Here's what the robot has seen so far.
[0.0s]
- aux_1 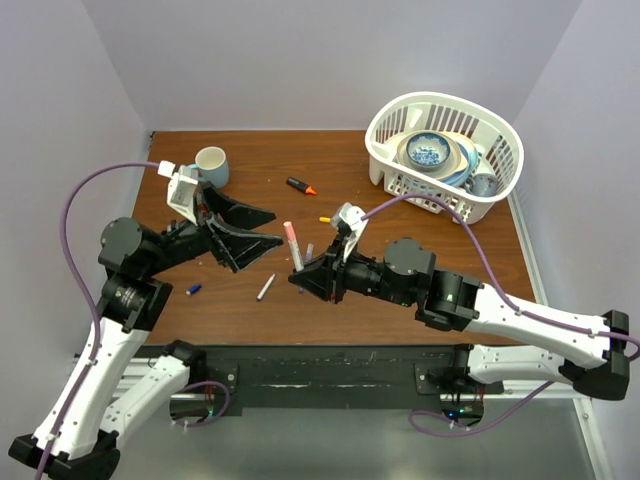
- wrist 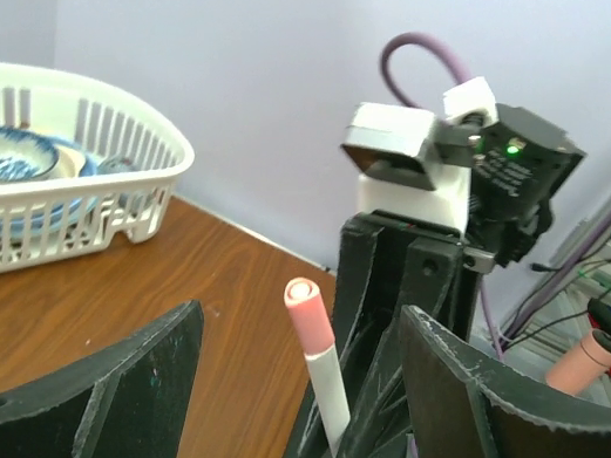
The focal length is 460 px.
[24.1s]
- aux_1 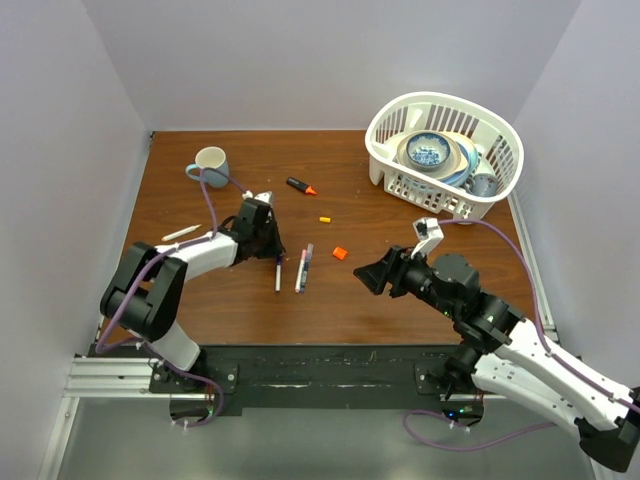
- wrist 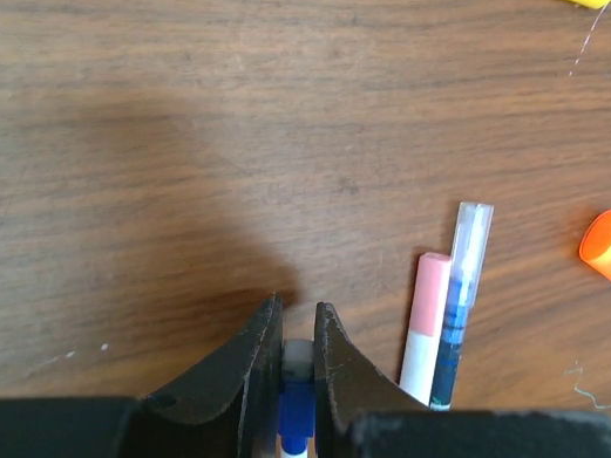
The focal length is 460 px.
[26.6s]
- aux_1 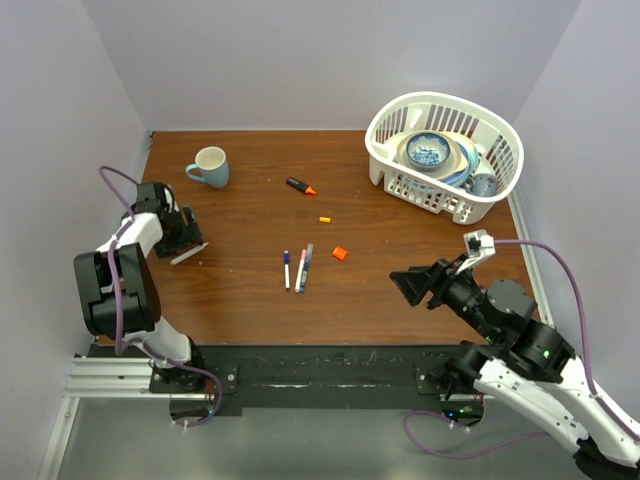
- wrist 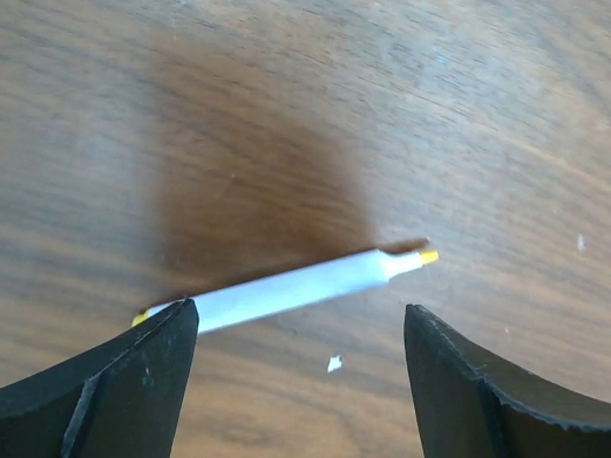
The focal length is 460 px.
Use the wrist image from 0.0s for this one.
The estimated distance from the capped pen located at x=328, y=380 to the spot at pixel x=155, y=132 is 703 mm.
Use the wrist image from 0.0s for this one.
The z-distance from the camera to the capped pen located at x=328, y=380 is 186 mm.
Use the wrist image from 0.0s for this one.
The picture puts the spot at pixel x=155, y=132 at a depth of 795 mm.
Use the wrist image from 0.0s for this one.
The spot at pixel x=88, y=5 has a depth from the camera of 845 mm.
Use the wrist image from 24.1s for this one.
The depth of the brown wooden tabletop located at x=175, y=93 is 134 mm.
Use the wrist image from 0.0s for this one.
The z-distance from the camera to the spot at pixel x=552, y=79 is 676 mm.
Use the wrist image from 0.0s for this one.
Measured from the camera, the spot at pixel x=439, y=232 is 231 mm away.
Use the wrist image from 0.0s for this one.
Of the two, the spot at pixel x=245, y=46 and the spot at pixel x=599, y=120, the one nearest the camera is the spot at pixel x=599, y=120.
